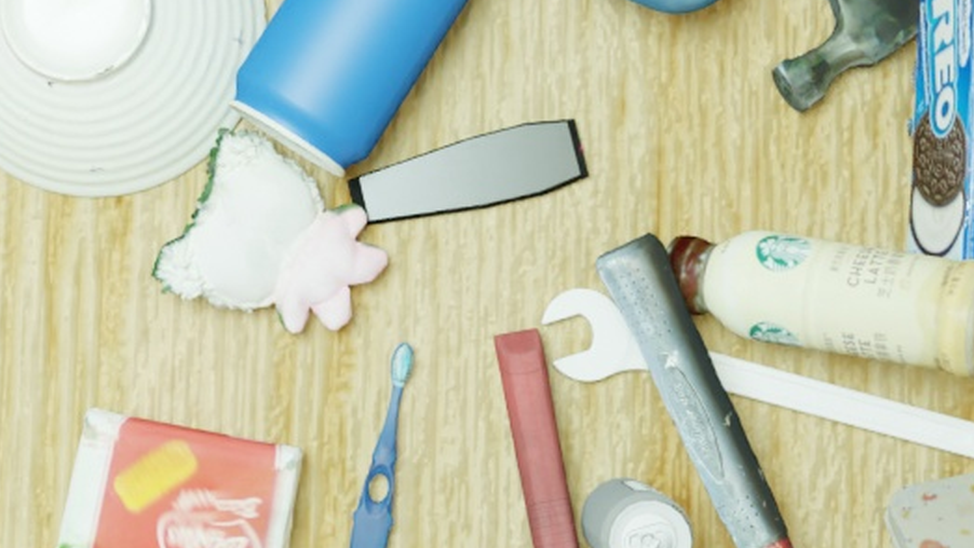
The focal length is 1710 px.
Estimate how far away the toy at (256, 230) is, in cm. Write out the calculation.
Edge pixels: (208, 174), (388, 266)
Real size across the view ≈ 10.4 cm
Apparent size = √((388 − 208)² + (266 − 174)²) = 202 px
Depth = focal length × real size ÷ apparent size = 1710 × 10.4 ÷ 202 = 88.0 cm
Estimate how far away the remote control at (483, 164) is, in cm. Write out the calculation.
Edge pixels: (355, 204), (582, 146)
Real size across the view ≈ 12.3 cm
Apparent size = √((582 − 355)² + (204 − 146)²) = 234 px
Depth = focal length × real size ÷ apparent size = 1710 × 12.3 ÷ 234 = 89.9 cm
